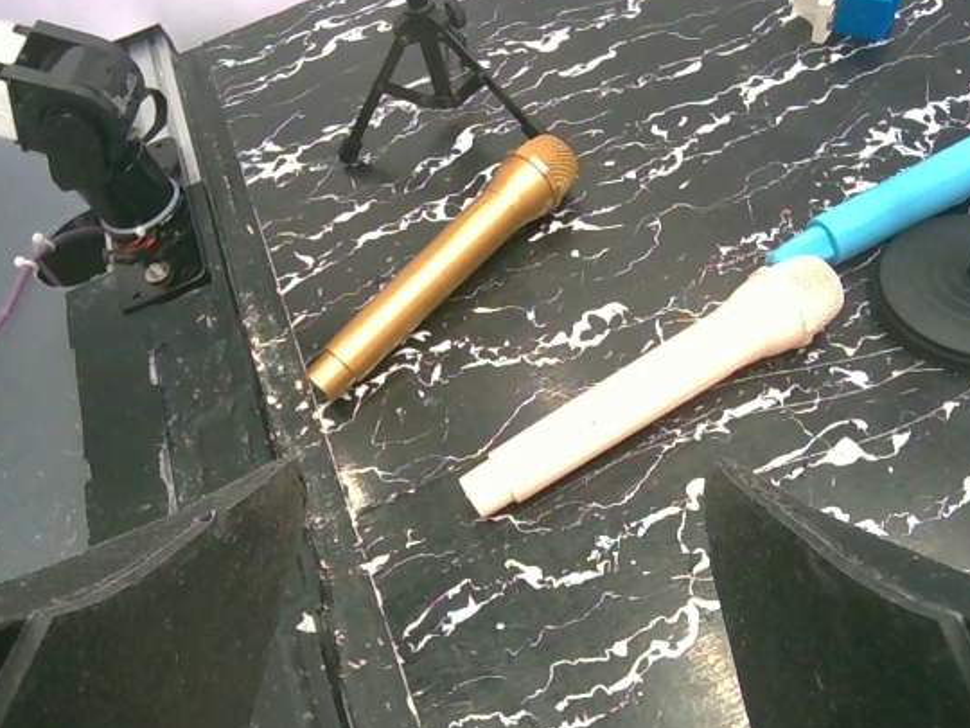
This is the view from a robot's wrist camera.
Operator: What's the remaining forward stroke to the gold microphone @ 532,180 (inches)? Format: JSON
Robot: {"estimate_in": 12.8}
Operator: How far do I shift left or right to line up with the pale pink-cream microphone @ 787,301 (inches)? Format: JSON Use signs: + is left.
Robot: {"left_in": -5.9}
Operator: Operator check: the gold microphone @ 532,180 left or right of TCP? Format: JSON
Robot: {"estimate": "right"}
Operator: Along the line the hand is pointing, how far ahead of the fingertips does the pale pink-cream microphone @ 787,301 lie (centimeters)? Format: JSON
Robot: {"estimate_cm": 19.6}
